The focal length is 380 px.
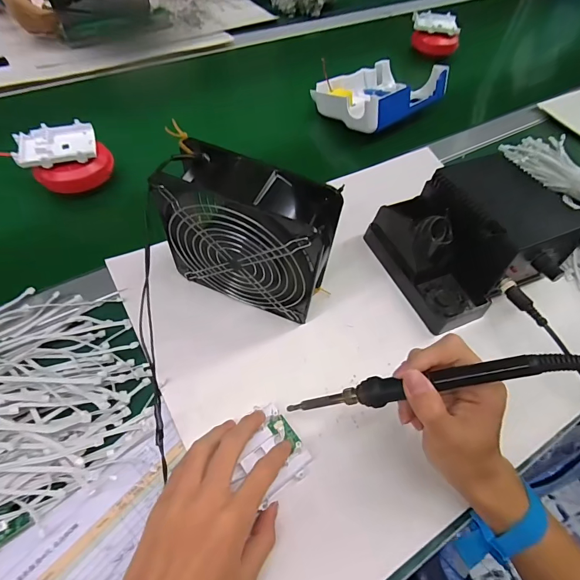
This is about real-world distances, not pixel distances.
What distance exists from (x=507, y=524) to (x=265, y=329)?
0.864 feet

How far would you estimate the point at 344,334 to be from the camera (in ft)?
1.322

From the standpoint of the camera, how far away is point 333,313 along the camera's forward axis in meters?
0.414

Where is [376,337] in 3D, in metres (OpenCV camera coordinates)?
(0.091, 0.050, 0.399)

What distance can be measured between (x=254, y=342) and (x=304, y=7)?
759 mm

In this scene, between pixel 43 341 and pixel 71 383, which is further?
pixel 43 341

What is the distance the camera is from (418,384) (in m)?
0.255

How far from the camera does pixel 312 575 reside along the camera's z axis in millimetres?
279

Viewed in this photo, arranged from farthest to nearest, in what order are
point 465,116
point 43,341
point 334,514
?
point 465,116 → point 43,341 → point 334,514

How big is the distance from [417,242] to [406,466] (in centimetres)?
22.1

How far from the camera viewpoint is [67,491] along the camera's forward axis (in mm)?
291

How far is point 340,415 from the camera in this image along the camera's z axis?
35.1 cm

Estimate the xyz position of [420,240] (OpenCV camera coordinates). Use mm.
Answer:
(139, -52, 402)

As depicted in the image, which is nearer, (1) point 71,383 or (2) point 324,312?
(1) point 71,383

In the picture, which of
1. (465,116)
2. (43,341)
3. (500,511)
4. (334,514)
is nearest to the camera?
(500,511)

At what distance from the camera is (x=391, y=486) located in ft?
1.058

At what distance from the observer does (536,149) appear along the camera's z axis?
51.3 centimetres

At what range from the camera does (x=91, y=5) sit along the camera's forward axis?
63.8 cm

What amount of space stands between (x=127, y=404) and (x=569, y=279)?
1.671 ft

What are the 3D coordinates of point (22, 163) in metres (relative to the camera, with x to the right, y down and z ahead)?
(-0.301, -0.142, 0.424)

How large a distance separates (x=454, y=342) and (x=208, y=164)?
9.53 inches

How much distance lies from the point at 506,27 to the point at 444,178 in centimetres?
112.0

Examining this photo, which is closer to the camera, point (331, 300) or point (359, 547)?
point (359, 547)
